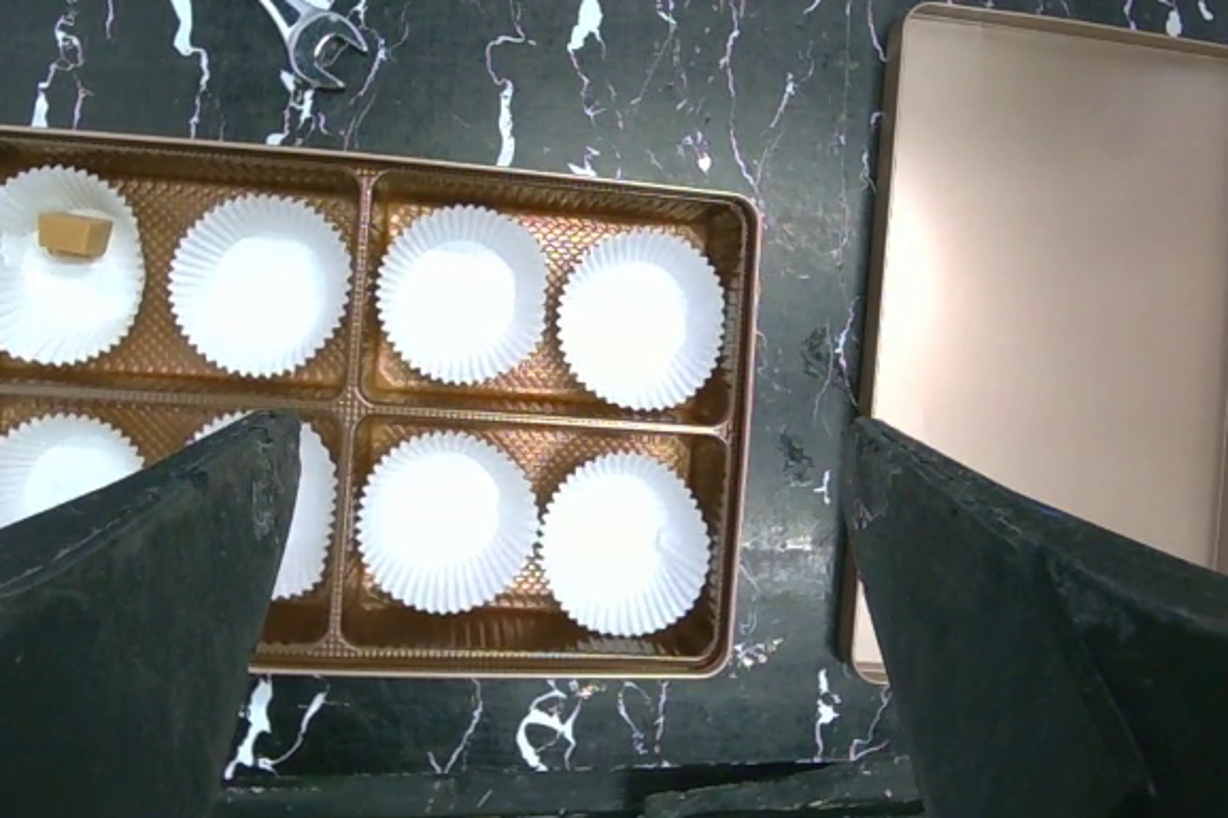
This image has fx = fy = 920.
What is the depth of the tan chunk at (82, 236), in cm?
35.5
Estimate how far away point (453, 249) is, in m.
0.384
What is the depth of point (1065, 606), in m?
0.082
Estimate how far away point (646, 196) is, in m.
0.380
